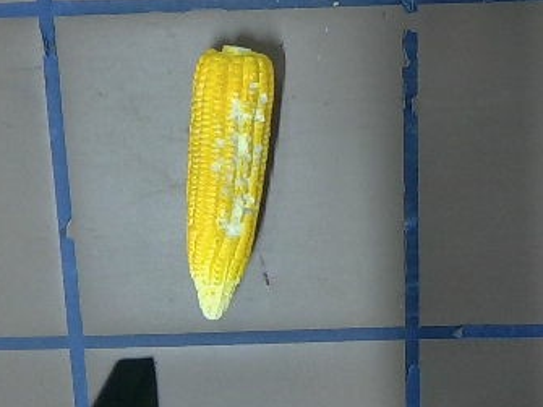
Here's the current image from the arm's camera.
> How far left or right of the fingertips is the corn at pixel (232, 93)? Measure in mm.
70 millimetres left
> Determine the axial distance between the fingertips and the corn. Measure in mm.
309 millimetres
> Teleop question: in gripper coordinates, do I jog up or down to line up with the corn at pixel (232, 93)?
up
